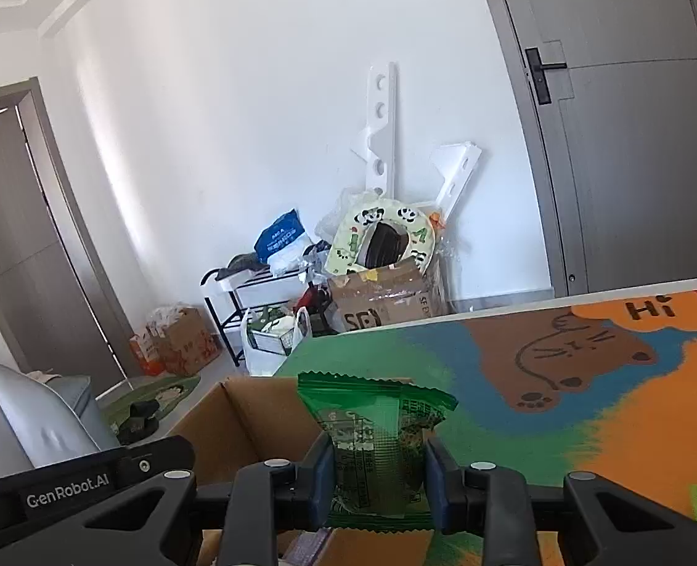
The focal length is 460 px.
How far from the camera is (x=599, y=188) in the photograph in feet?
5.313

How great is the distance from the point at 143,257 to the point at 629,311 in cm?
262.2

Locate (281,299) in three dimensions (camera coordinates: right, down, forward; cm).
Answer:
(-31.6, 7.3, 218.0)

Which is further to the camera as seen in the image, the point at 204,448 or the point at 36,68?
the point at 36,68

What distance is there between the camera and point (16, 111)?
211.1cm

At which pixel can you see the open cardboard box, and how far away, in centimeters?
(244, 422), 32.9 centimeters

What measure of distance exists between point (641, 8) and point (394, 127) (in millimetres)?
1137

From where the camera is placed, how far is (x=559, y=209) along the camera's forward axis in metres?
1.710

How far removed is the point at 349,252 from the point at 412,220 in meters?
0.265

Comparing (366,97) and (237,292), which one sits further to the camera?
(237,292)

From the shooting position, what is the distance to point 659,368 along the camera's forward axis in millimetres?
320

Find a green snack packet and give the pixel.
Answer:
[376,443]

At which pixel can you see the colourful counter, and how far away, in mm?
[644, 422], 275 mm

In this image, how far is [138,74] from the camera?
2076 mm

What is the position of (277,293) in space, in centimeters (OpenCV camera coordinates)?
(-33.8, 4.6, 217.1)

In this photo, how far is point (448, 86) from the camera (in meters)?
1.669

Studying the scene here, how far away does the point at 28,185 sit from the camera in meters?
2.195

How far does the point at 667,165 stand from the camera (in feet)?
4.833

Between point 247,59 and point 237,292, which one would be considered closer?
point 247,59

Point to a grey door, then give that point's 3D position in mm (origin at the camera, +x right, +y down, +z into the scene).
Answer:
(632, 114), at (1074, -691, 1457)

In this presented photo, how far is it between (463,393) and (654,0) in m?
1.816
